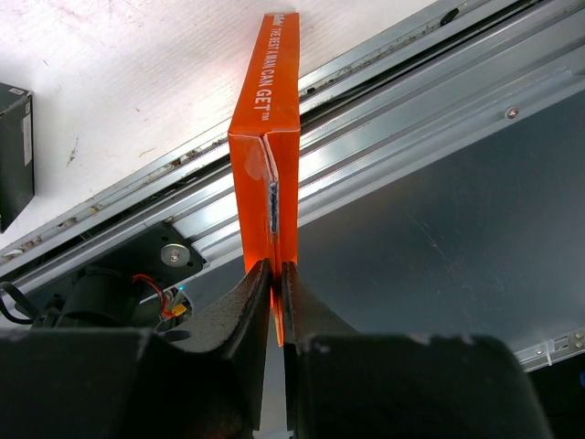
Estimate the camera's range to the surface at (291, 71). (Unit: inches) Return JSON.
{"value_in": 6.0}

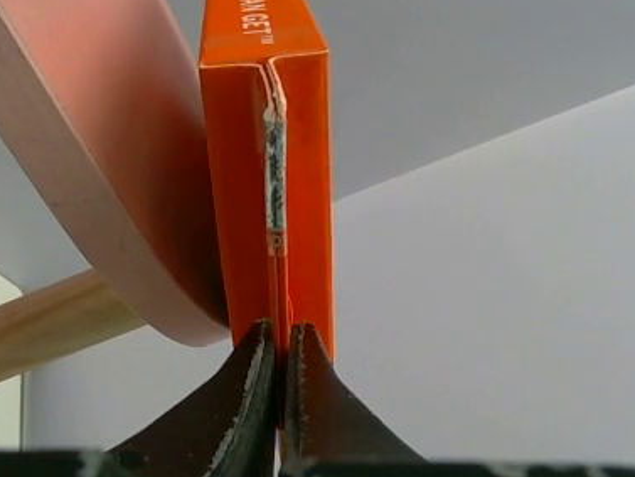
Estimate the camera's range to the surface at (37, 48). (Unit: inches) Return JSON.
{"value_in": 5.5}

